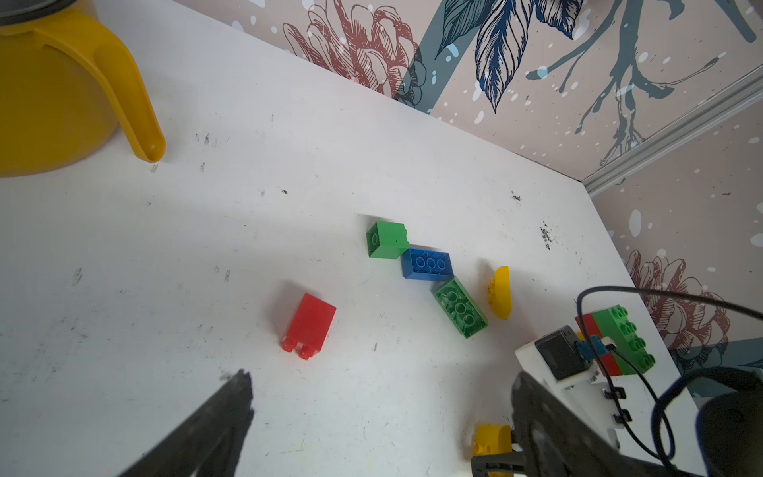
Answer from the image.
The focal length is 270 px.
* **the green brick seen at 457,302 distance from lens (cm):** 33.1
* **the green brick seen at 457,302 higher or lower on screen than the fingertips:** higher
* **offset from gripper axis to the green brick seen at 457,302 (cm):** 9.6 to the right / 13.3 down
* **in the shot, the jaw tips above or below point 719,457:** above
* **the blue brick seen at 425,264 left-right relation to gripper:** right
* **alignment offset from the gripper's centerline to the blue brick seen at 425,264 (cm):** 5.7 to the right / 9.5 down
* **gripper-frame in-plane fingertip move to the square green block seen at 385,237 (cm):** 0.7 to the right / 5.6 down
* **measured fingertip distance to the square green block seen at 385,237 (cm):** 21.9
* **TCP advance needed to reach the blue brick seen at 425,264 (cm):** 22.0
